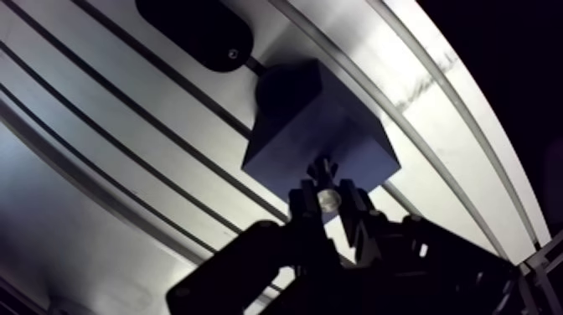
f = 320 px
1. What's the distance from my viewpoint to the holder located at (206, 33) (centimeters)? Number only.
21.7
2. Is the block located at (317, 134) more in the foreground than the spot at (451, 95)? True or false?
true
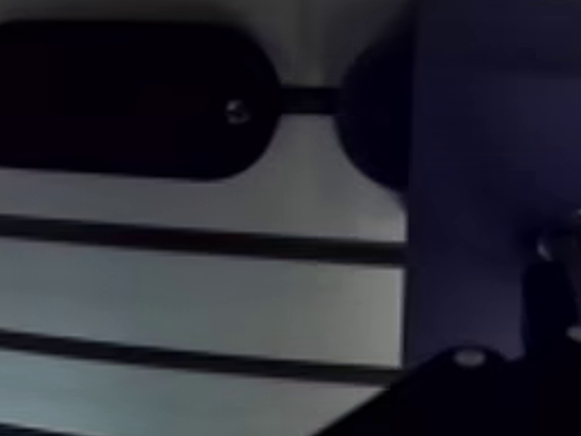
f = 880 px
3. What's the distance from my viewpoint to the spot at (57, 371) (centimeters)? Number only.
32.0
4. Is the spot at (380, 271) more in the foreground than the blue block located at (575, 126)? True or false?
false
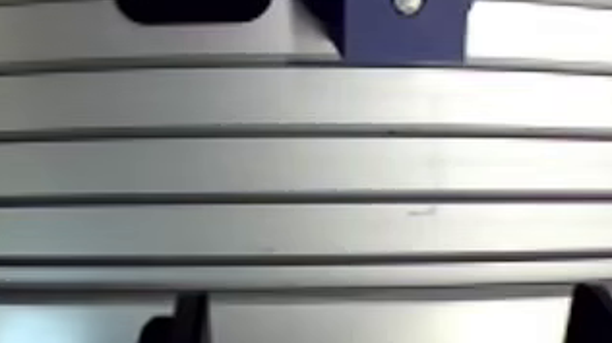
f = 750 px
5. What's the distance from my viewpoint to the spot at (473, 188) (centimeters)? Number only.
54.3
6. Is the spot at (510, 247) more in the foreground than the blue block located at (378, 30)? True or false?
false
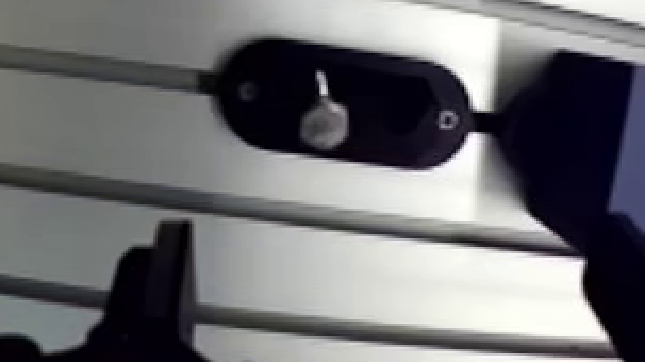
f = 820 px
7. What's the distance from my viewpoint to the spot at (484, 284) (centimeters)? Number only.
36.4
